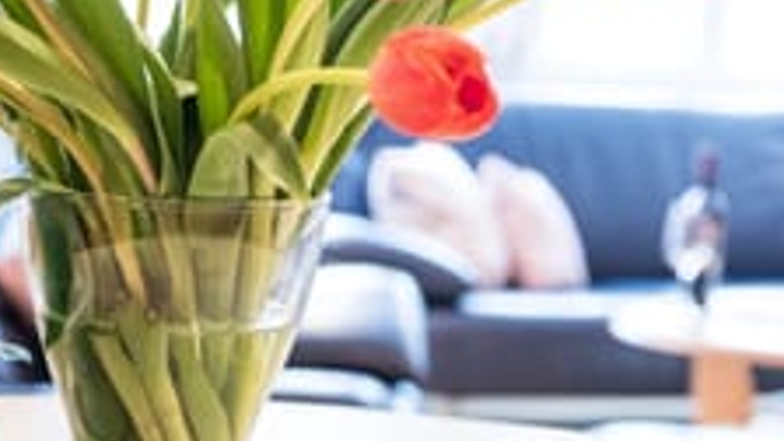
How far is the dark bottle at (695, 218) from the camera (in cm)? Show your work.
Endpoints: (707, 147), (700, 308)
Actual span ≈ 34.2 cm
Span in pixels = √((707 − 700)² + (308 − 147)²) = 161 px
Focal length ≈ 1960 px
Distance from the camera = focal length × actual span ÷ span in pixels = 1960 × 34.2 ÷ 161 = 416.3 cm
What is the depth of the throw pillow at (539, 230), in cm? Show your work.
Endpoints: (504, 157), (547, 290)
Actual span ≈ 35.3 cm
Span in pixels = √((547 − 504)² + (290 − 157)²) = 140 px
Distance from the camera = focal length × actual span ÷ span in pixels = 1960 × 35.3 ÷ 140 = 494.2 cm
